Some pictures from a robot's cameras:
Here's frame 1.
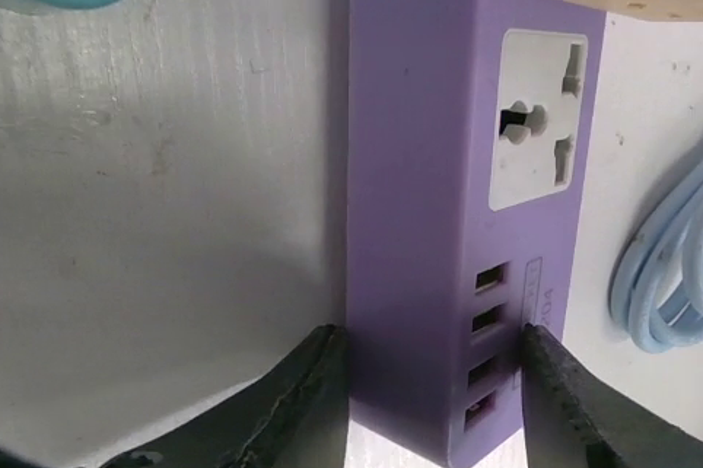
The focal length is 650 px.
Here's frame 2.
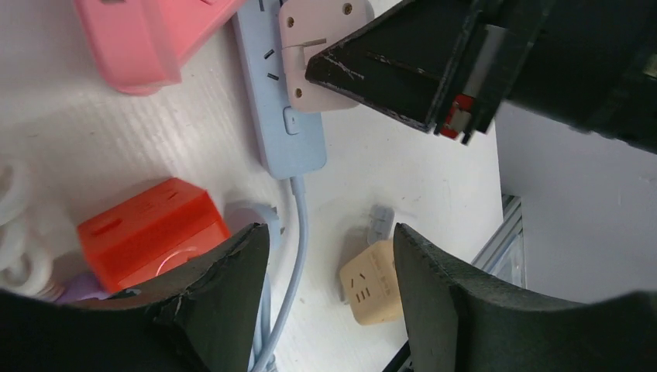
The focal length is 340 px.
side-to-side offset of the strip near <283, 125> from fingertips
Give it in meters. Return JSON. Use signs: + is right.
{"right_m": -0.035}
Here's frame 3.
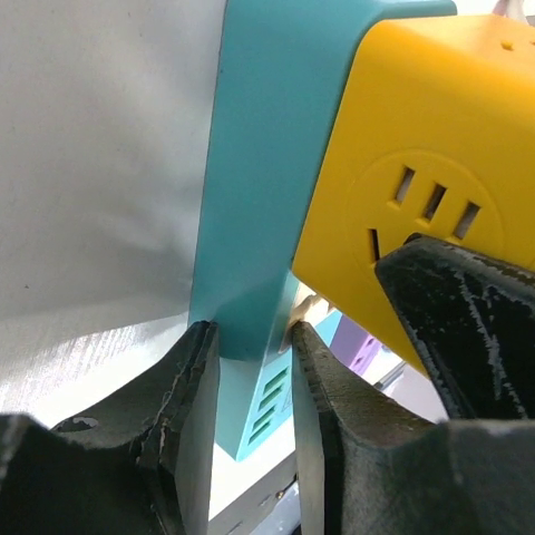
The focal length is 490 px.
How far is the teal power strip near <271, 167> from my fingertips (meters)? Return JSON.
{"value_m": 0.054}
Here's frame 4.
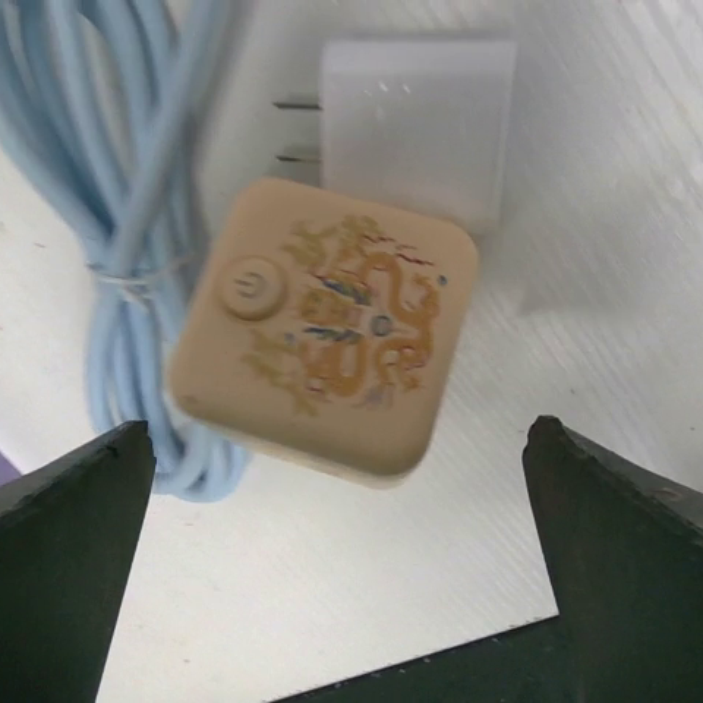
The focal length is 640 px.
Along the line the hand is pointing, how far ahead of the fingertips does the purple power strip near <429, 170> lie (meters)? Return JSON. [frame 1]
{"value_m": 0.010}
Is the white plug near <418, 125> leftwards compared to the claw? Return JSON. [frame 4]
{"value": false}
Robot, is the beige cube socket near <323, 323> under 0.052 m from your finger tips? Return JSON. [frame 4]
{"value": true}
